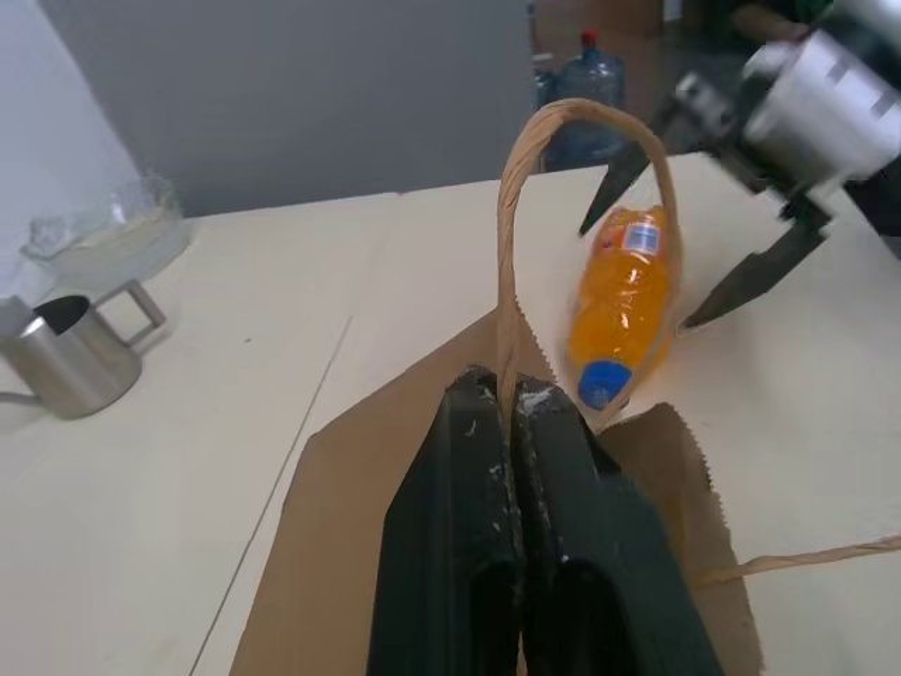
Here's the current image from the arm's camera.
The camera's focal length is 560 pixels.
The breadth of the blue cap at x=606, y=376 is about 3 cm.
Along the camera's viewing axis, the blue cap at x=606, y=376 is 30 cm out.
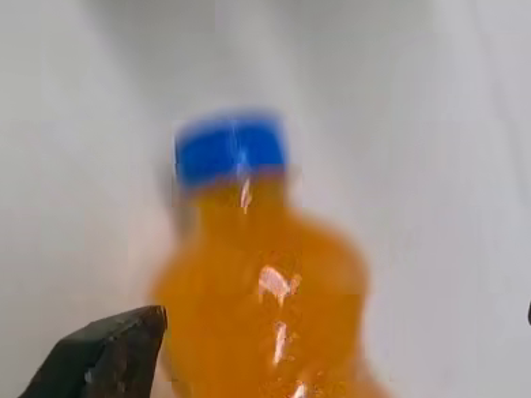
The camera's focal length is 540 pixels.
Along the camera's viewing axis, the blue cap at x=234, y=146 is 14 cm out.
